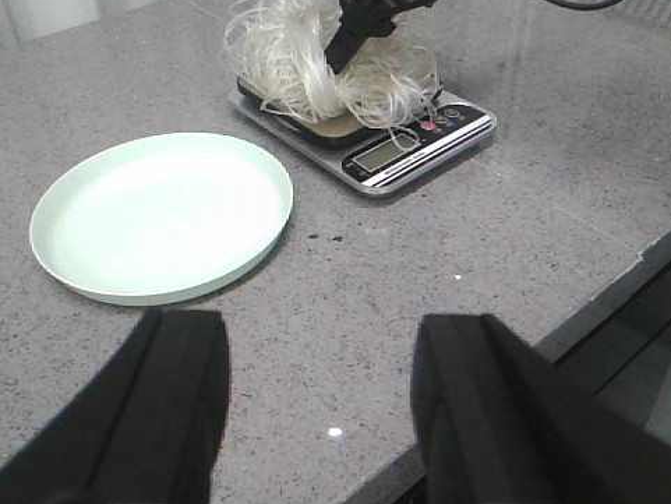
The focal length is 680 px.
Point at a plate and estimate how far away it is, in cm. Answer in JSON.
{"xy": [154, 222], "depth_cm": 49.7}
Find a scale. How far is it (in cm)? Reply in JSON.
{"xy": [377, 165], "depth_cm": 51.3}
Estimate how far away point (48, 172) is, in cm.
56.3
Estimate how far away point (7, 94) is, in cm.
67.4
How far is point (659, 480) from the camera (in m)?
0.069
